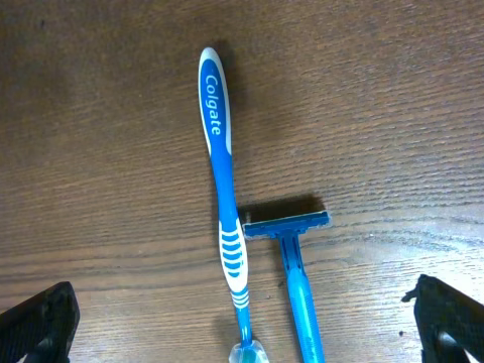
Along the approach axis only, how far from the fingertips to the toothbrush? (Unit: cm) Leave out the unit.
7.0
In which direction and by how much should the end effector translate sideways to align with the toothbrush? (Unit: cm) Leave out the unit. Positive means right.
-0.7
